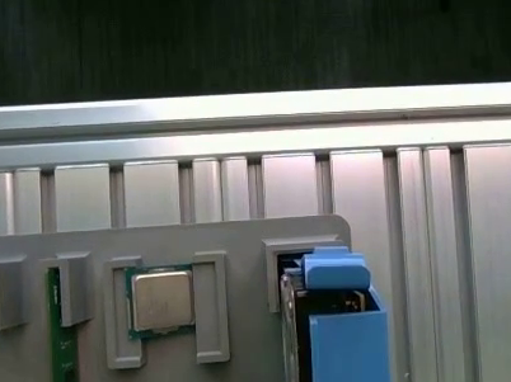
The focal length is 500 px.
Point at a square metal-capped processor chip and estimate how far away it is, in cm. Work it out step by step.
Location: (162, 302)
Endpoints: (162, 269), (162, 331)
Span in pixels = 331 − 269 = 62 px
True span ≈ 3.3 cm
Depth = focal length × true span ÷ span in pixels = 500 × 3.3 ÷ 62 = 26.6 cm
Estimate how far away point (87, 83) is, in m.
1.070
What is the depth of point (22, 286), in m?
0.272
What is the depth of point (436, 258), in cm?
29.3
